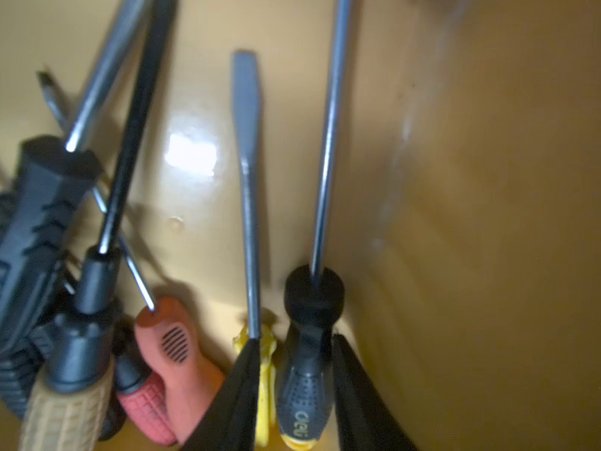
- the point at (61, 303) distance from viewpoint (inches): 4
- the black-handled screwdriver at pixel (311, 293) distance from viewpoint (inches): 4
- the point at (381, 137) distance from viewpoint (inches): 3
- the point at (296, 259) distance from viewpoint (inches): 4
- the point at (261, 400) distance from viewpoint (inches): 4
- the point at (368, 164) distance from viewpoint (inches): 3
